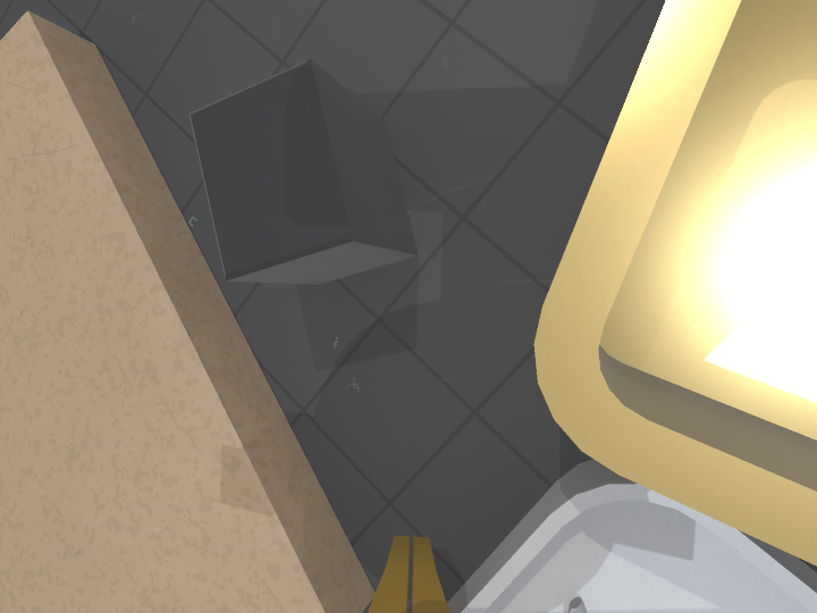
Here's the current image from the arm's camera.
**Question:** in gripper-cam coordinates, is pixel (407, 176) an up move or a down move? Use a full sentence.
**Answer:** In image space, the end effector points at pixel (407, 176) after moving up.

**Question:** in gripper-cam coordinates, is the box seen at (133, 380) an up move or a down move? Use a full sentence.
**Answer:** In image space, the end effector points at the box seen at (133, 380) after moving up.

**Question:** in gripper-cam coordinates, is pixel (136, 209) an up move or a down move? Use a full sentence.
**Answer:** In image space, the end effector points at pixel (136, 209) after moving up.

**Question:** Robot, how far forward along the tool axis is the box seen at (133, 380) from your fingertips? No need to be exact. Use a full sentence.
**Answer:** Ignoring sideways offset, the box seen at (133, 380) is ahead of the fingertips along the approach axis by 18 mm.

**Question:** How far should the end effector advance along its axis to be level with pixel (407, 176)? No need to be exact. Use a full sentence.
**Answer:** In the pointing direction, the distance still to close between the jaws and pixel (407, 176) is 26 mm.

